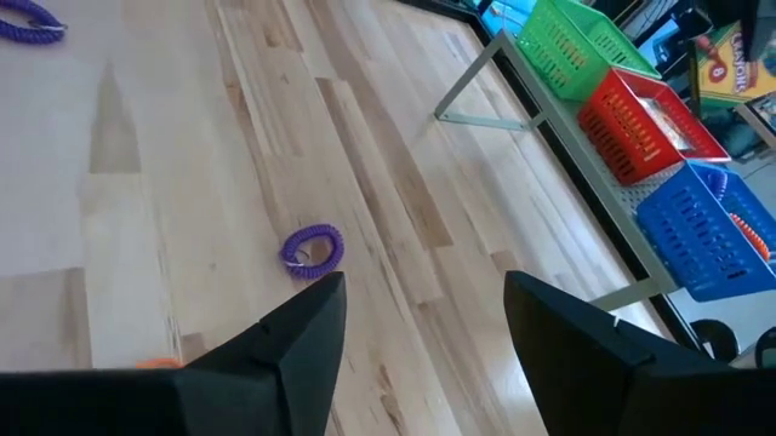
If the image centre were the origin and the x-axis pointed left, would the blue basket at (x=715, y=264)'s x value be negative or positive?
Negative.
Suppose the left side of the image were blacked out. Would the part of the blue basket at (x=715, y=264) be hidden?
No.
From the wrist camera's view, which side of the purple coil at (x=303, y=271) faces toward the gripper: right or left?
Right.
